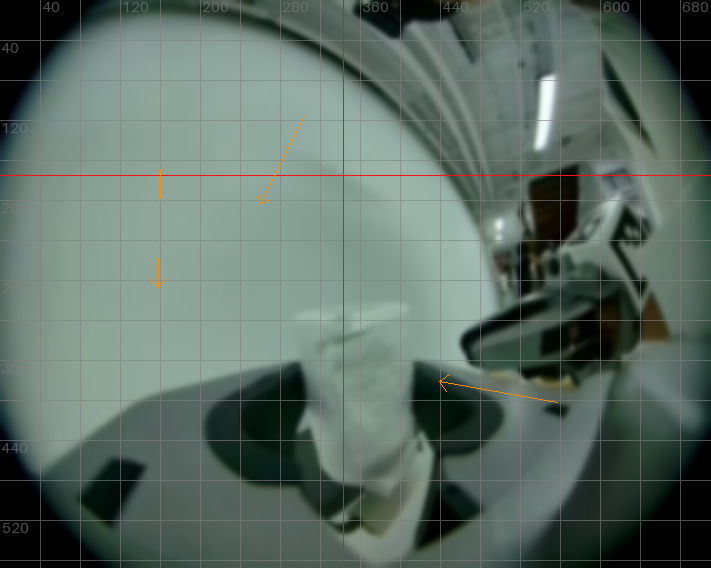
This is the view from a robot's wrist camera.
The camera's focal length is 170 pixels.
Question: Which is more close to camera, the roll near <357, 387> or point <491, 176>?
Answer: The roll near <357, 387>

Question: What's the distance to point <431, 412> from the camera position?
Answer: 6.0 cm

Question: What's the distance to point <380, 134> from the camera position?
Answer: 53.3 cm

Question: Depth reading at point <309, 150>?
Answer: 24.9 cm

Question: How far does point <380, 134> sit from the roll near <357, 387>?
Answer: 79.4 cm

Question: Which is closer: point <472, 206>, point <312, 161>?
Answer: Point <312, 161>

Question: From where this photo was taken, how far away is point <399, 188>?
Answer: 48.1 cm

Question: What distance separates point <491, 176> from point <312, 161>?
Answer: 319.8 cm

